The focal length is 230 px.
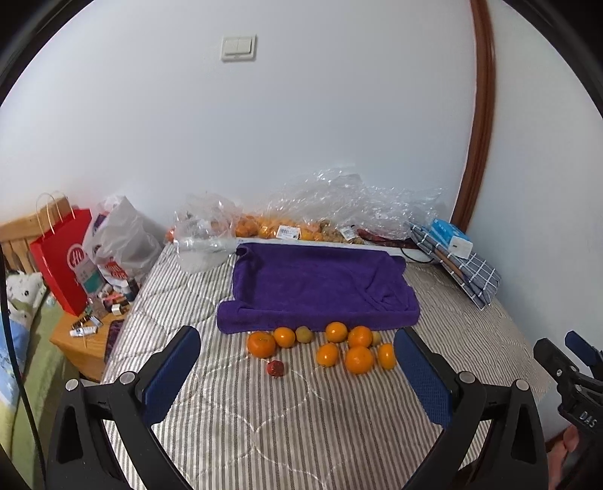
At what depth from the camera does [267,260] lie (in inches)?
20.09

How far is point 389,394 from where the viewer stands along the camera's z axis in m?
0.278

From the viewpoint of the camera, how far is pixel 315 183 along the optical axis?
621mm

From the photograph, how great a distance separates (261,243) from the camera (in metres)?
0.514

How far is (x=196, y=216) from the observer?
48.3 cm

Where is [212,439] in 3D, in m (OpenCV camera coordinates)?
(-0.104, 0.217, 0.206)

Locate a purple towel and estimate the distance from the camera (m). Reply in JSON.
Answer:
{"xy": [317, 287], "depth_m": 0.461}

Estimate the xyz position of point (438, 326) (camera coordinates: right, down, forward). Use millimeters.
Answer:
(287, 132, 393)

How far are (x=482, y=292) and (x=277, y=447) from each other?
0.537 m

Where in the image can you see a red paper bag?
[64, 260]

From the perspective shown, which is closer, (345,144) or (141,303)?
(141,303)

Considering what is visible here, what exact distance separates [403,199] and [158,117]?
0.744 m

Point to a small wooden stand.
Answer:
[87,336]

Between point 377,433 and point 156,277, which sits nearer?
point 377,433

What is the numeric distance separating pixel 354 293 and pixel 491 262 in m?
0.554

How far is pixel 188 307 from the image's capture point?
38.8cm

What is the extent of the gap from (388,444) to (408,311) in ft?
0.765

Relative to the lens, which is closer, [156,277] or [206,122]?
[156,277]

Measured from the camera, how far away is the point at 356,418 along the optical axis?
9.77 inches

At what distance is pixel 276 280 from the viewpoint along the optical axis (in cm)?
46.6
